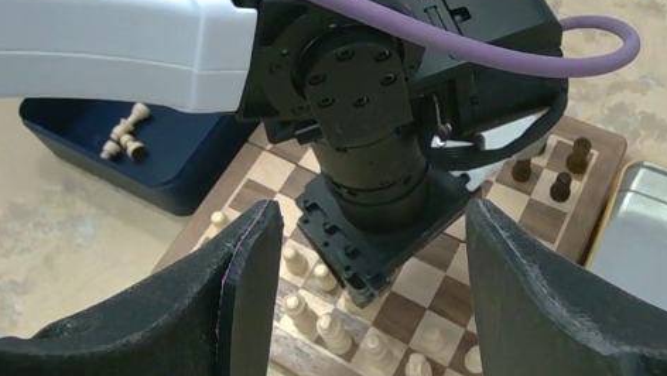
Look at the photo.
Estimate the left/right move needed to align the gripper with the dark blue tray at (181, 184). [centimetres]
15.8 left
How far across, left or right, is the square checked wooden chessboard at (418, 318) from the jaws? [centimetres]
3.0 right
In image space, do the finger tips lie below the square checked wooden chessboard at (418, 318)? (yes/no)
No.
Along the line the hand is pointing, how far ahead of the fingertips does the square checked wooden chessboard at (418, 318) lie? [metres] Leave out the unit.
0.098
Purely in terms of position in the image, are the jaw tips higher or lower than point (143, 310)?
Higher.
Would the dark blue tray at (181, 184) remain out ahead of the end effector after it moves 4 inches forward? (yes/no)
Yes.
